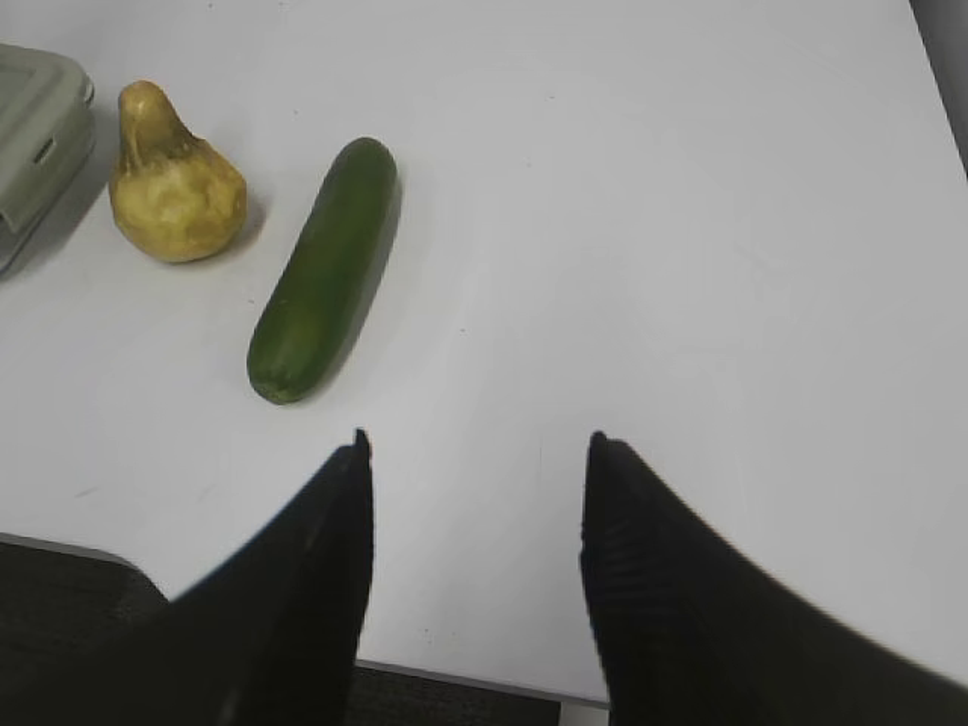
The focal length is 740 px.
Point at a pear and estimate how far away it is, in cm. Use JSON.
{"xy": [174, 188], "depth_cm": 36.7}
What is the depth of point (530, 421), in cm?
37.4
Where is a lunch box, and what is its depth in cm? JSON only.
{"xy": [34, 127], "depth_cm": 37.6}
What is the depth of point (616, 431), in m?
0.374
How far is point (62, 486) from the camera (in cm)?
33.6
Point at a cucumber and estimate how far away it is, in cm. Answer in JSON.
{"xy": [321, 271], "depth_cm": 36.5}
